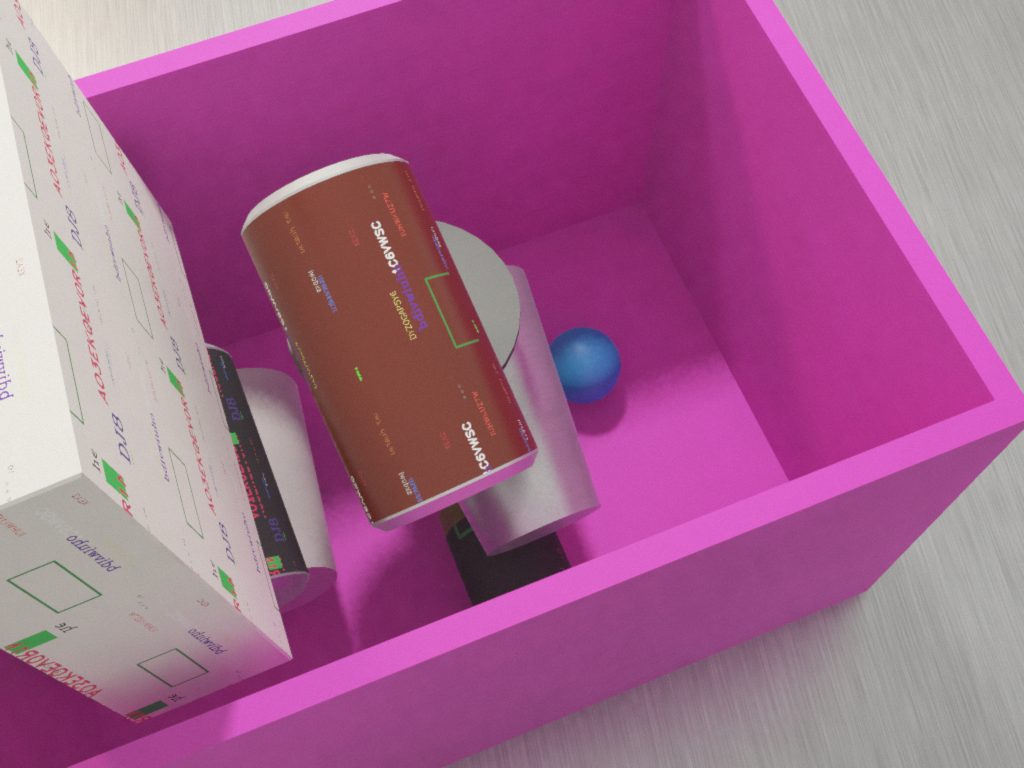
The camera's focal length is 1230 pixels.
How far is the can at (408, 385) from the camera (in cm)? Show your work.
Physical size ≈ 12.1 cm
Edges: (312, 173), (460, 500)
Apparent size = √((460 − 312)² + (500 − 173)²) = 359 px
Depth = focal length × physical size ÷ apparent size = 1230 × 12.1 ÷ 359 = 41.5 cm
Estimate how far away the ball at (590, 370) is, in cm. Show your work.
Physical size ≈ 3.8 cm
Edges: (576, 327), (600, 398)
Apparent size = √((600 − 576)² + (398 − 327)²) = 75 px
Depth = focal length × physical size ÷ apparent size = 1230 × 3.8 ÷ 75 = 62.3 cm
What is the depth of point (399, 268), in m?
0.42
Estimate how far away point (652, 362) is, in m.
0.66
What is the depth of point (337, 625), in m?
0.60
